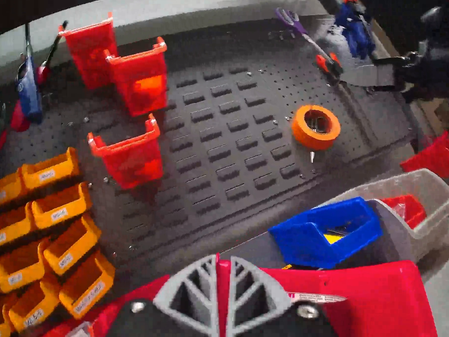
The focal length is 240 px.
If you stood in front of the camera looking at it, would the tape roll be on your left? yes
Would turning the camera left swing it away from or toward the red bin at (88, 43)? toward
